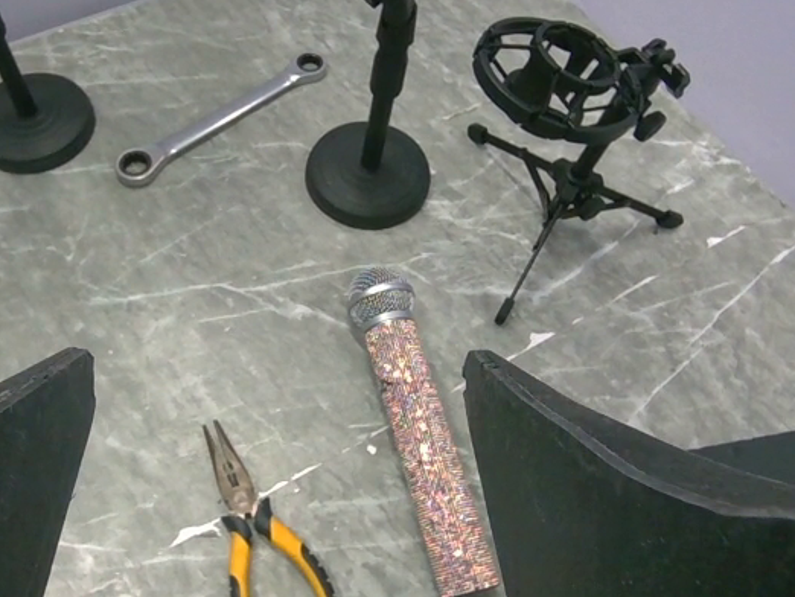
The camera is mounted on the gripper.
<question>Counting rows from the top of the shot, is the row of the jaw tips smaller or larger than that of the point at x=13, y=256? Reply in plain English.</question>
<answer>The row number is larger for the jaw tips.</answer>
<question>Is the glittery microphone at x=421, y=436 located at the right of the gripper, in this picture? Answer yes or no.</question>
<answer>Yes</answer>
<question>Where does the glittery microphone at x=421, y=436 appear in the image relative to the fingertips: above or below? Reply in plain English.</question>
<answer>In the image, the glittery microphone at x=421, y=436 is below the fingertips.</answer>
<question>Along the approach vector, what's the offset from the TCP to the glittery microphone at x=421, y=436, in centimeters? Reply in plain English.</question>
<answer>Ignoring sideways offset, the glittery microphone at x=421, y=436 is ahead of the fingertips along the gripper's axis by 12.3 cm.</answer>
